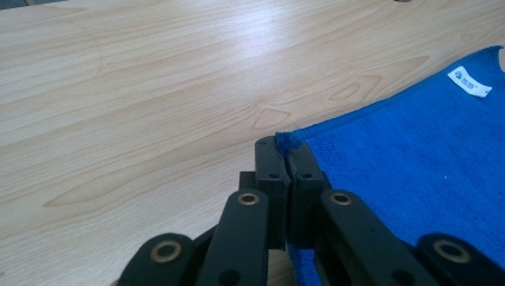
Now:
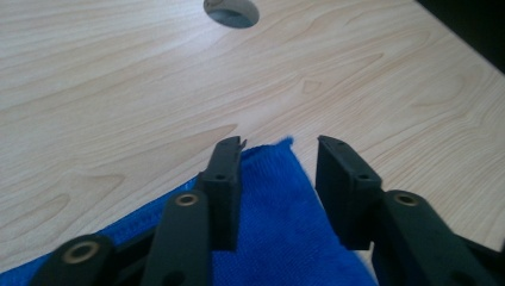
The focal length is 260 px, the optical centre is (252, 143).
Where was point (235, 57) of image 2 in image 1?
[410, 19]
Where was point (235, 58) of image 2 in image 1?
[410, 20]
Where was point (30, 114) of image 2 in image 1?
[318, 45]
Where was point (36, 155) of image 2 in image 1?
[332, 63]
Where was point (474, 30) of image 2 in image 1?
out of view
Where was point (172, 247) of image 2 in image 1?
on the gripper
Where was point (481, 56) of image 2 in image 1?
out of view
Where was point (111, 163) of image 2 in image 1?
[370, 70]
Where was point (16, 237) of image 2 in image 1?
[344, 98]
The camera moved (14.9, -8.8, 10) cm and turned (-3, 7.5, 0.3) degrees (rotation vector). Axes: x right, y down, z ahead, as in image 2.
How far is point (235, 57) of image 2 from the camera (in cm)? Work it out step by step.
In image 1: (410, 19)
Lens distortion: small
Without the rotation = (410, 19) rotated by (3, -7.5, -0.3) degrees = (369, 10)
Disparity in x = 369 - 235 = 134 px
Pixels from centre = 369 - 252 = 117 px
Depth = (focal length * move right - pixels from centre * move ahead) / disparity = (260 * 14.9 - 117 * 10) / 134 = (3874 - 1170) / 134 = 2704 / 134 = 20.2 cm
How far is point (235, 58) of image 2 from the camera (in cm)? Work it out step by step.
In image 1: (410, 20)
Lens distortion: small
Without the rotation = (410, 20) rotated by (3, -7.5, -0.3) degrees = (369, 11)
Disparity in x = 369 - 235 = 134 px
Pixels from centre = 369 - 252 = 117 px
Depth = (focal length * move right - pixels from centre * move ahead) / disparity = (260 * 14.9 - 117 * 10) / 134 = (3874 - 1170) / 134 = 2704 / 134 = 20.2 cm
